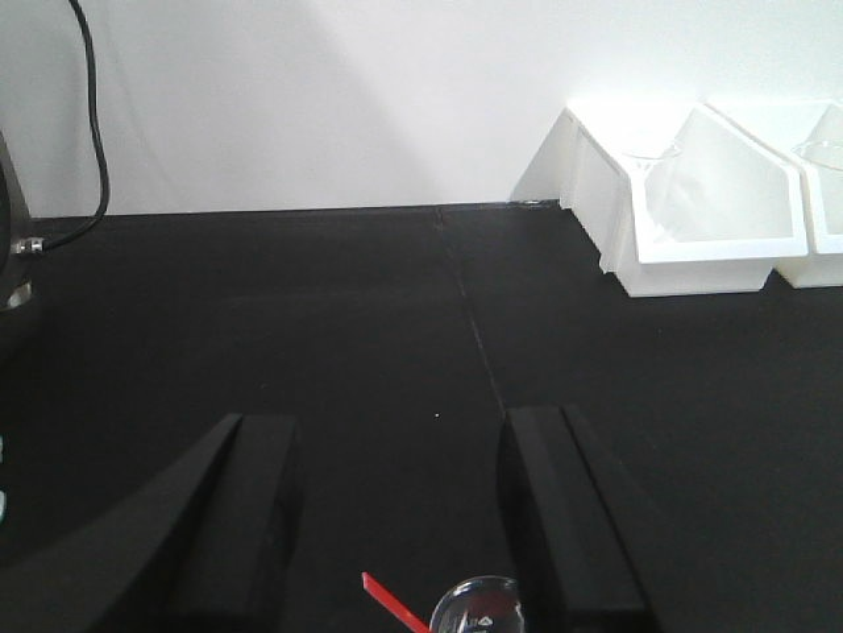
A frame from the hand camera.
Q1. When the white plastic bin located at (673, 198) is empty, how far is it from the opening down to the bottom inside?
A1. 10.7 centimetres

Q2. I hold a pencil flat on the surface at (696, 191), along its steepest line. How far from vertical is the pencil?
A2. 16°

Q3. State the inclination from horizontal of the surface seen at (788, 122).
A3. 75°

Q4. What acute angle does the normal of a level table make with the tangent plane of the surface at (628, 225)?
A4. 4°

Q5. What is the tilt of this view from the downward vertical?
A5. 53°

